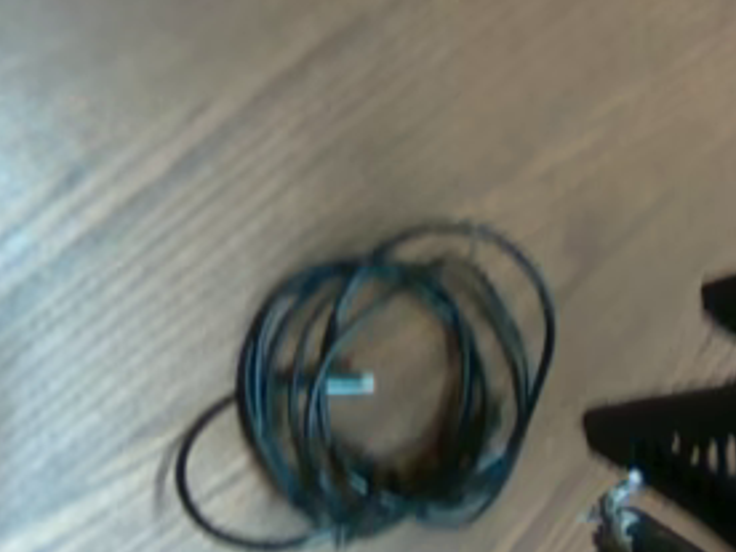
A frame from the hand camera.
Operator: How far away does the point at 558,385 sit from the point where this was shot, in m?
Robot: Roughly 0.515 m
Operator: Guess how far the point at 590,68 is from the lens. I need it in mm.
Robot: Roughly 551 mm
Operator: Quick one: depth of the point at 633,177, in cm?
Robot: Roughly 56.1 cm
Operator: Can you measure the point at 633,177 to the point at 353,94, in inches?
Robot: Roughly 8.1 in
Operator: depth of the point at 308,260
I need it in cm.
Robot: Roughly 43.6 cm
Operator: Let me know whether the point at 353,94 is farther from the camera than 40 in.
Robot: No
